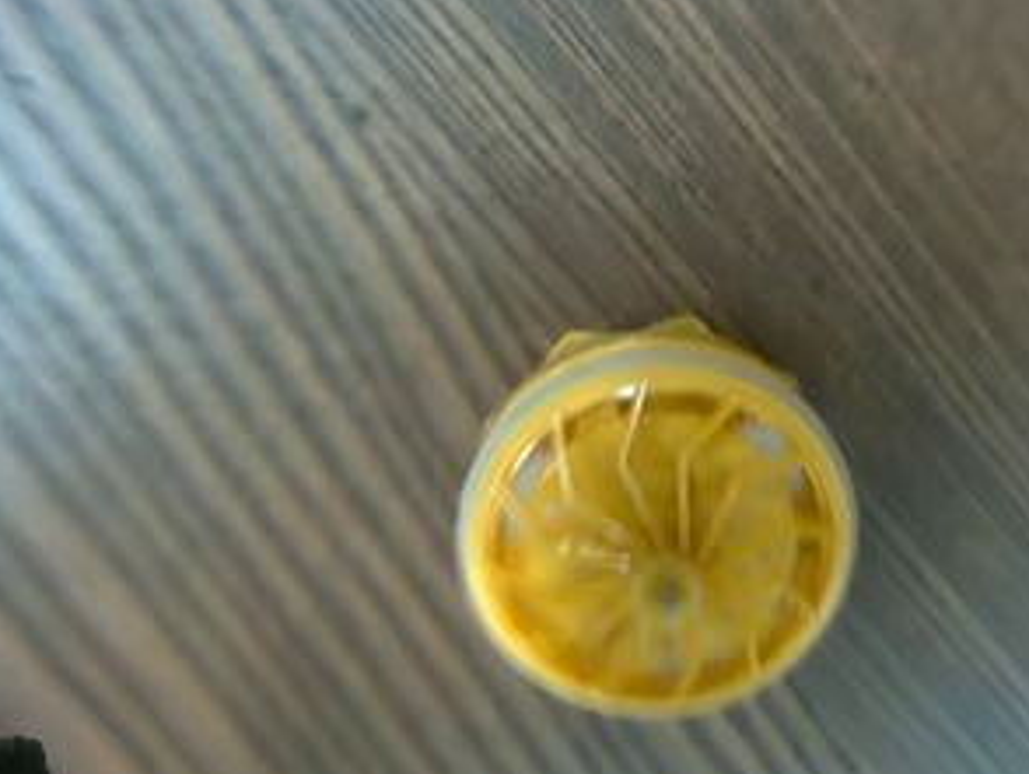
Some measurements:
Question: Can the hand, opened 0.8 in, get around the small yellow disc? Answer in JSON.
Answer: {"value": false}

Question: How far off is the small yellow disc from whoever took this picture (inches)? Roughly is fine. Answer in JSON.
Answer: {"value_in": 6}

